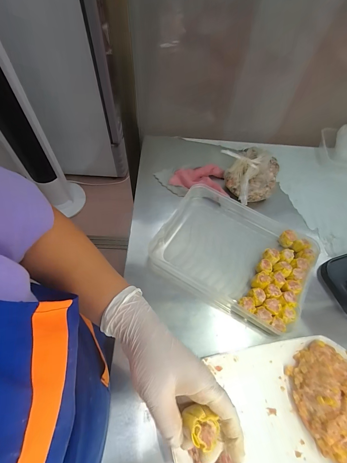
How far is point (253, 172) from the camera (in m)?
0.536
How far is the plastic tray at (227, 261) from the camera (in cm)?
49.6
